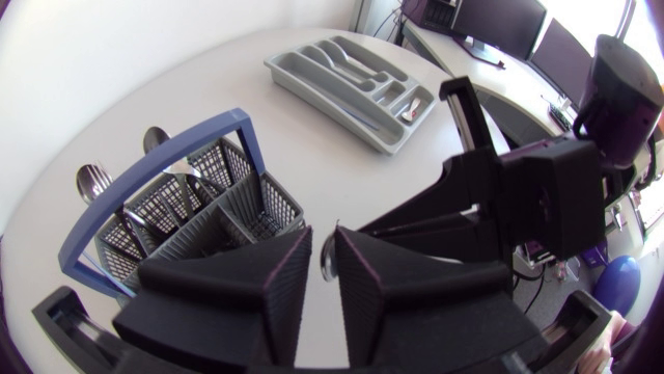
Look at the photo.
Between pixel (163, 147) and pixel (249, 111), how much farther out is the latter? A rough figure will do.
around 33cm

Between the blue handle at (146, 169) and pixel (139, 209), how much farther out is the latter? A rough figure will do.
around 9cm

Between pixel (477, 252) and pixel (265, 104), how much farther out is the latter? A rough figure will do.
around 38cm

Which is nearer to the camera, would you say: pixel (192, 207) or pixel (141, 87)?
pixel (192, 207)

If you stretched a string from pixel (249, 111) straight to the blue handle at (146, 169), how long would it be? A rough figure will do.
around 37cm

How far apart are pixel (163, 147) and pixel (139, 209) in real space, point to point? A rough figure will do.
around 14cm

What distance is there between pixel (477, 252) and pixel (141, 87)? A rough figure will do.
around 76cm

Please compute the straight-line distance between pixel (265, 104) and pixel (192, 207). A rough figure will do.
around 30cm

